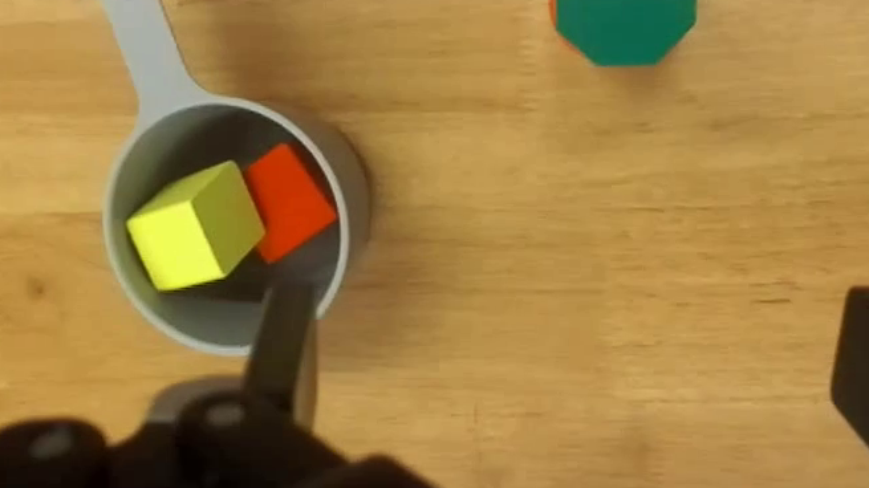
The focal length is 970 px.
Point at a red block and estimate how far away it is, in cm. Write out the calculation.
Location: (291, 200)
Edge pixels: (252, 165), (305, 241)
Span in the image = √((305 - 252)² + (241 - 165)²) = 93 px
True span ≈ 3.3 cm
Distance = focal length · true span / span in the image = 970 · 3.3 / 93 = 34.4 cm
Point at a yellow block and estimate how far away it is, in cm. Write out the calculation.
Location: (197, 231)
Edge pixels: (139, 254), (253, 206)
Span in the image = √((253 - 139)² + (254 - 206)²) = 124 px
True span ≈ 4.2 cm
Distance = focal length · true span / span in the image = 970 · 4.2 / 124 = 32.9 cm
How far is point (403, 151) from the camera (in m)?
0.364
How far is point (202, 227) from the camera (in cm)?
31.9
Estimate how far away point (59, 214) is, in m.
0.400
